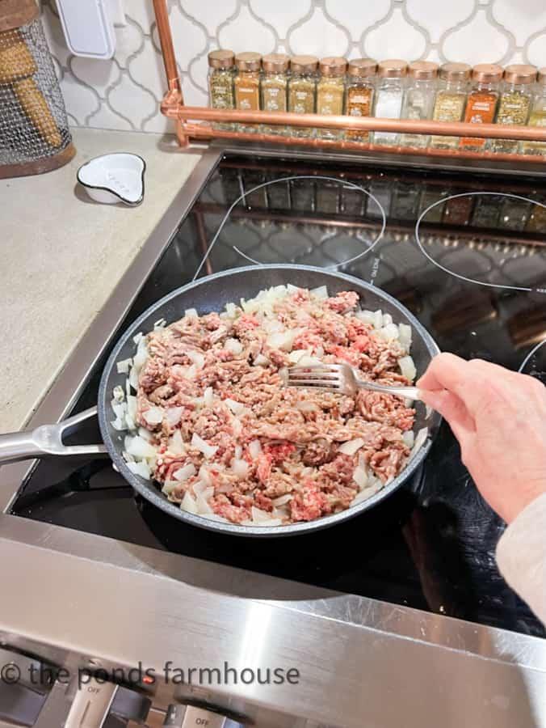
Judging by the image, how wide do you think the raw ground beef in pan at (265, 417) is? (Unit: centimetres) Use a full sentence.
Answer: For the raw ground beef in pan at (265, 417), the width is 23.9 cm.
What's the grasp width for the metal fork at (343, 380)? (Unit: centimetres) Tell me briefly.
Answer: For the metal fork at (343, 380), the width is 2.4 cm.
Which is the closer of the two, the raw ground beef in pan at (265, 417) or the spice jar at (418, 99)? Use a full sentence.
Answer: For the raw ground beef in pan at (265, 417) versus the spice jar at (418, 99), closer to the camera is the raw ground beef in pan.
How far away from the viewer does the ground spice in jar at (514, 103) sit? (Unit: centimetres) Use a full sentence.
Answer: The ground spice in jar at (514, 103) has a depth from the camera of 87.8 cm.
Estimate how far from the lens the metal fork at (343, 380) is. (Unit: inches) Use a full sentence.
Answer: The metal fork at (343, 380) is at a depth of 26.5 in.
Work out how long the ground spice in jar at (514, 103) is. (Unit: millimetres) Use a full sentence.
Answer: End to end, the ground spice in jar at (514, 103) spans about 100 mm.
